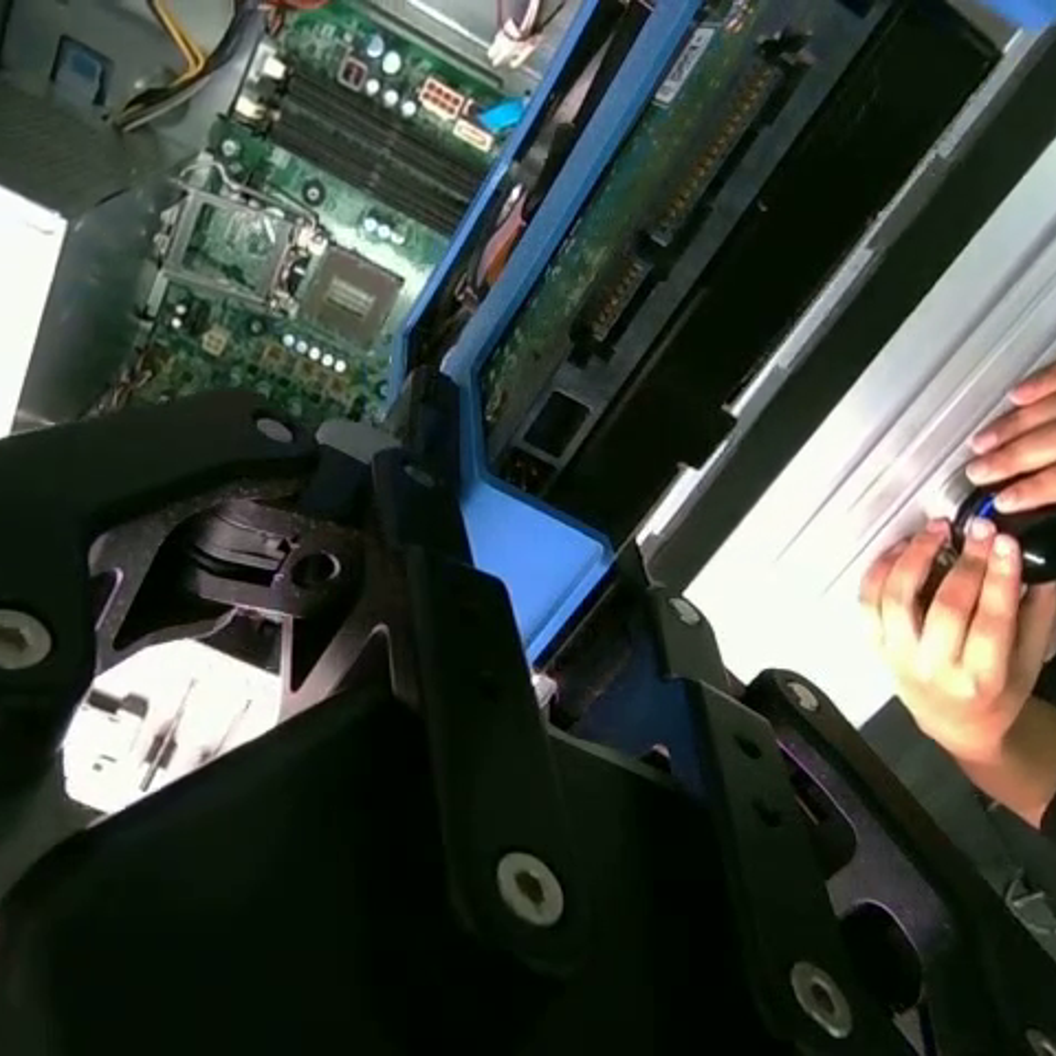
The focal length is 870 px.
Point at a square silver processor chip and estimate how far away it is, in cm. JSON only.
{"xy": [350, 295], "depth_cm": 43.9}
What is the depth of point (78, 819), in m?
0.069
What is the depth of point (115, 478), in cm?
8.9
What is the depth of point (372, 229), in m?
0.418
